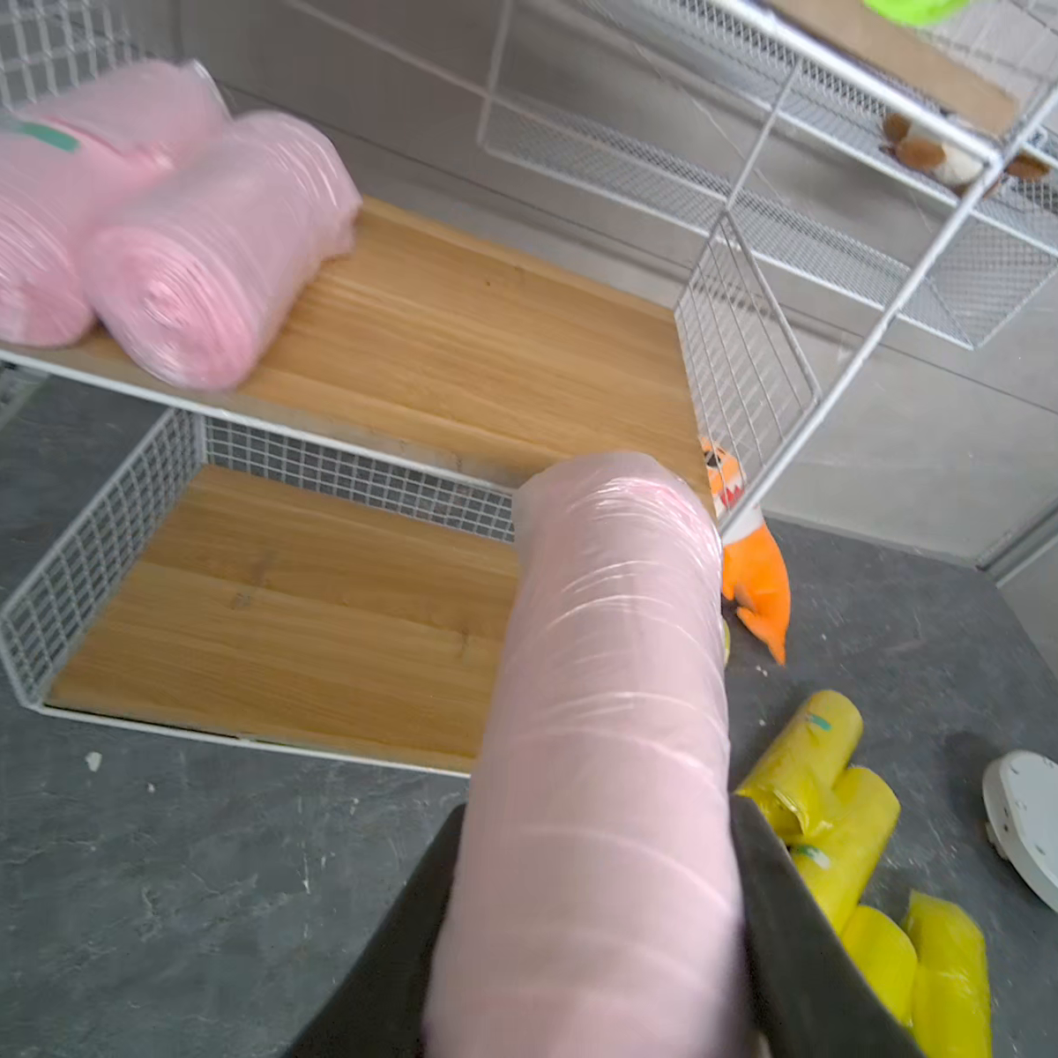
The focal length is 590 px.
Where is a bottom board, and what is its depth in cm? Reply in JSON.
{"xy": [306, 619], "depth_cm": 41.3}
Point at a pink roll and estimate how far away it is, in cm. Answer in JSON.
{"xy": [206, 255], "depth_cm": 18.1}
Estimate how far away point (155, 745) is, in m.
0.342
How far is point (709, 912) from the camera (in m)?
0.067
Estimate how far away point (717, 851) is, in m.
0.074
